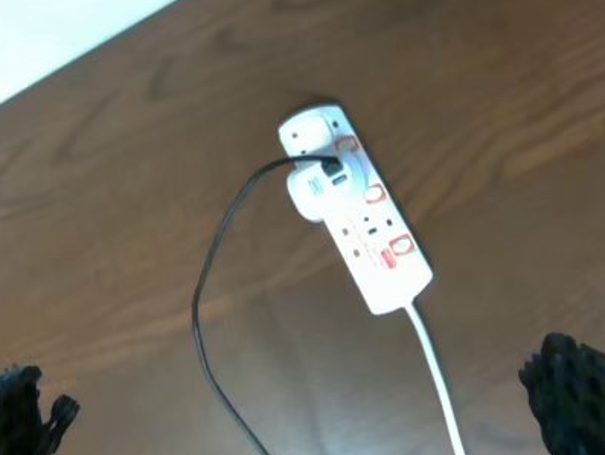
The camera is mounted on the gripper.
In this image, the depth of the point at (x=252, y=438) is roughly four hundred eighty millimetres.
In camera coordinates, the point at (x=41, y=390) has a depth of five hundred twenty-three millimetres.
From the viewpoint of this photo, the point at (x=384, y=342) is four hundred seventy-three millimetres away.
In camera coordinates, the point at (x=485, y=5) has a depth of five hundred millimetres.
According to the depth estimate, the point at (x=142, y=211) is five hundred thirty-one millimetres from the camera.
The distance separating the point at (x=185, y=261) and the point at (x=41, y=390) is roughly two hundred fourteen millimetres.
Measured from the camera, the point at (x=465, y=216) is four hundred seventy-seven millimetres away.
